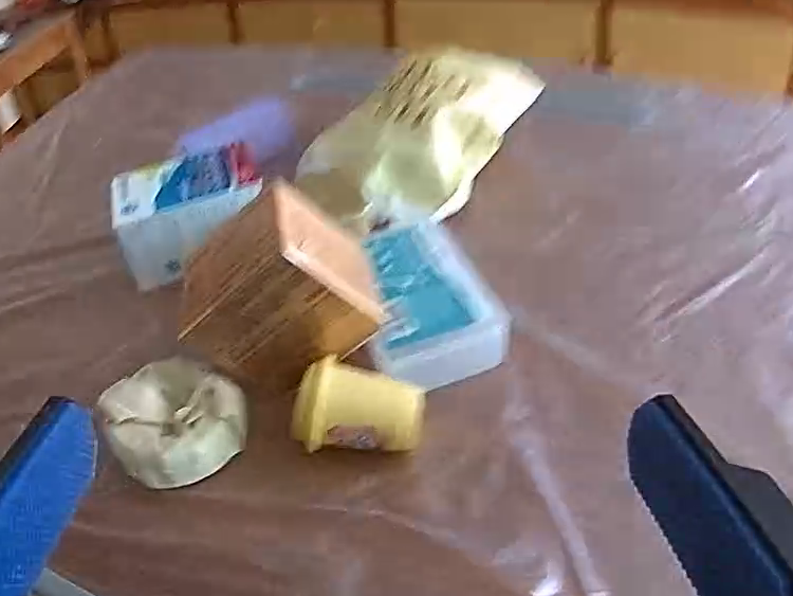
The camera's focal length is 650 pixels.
A horizontal scan of the image sees the wad before the cup. At which edge, left or right, does the scan finish? right
If this photo were mirrored left-to-right, would the wad then appear to the left of the cup? no
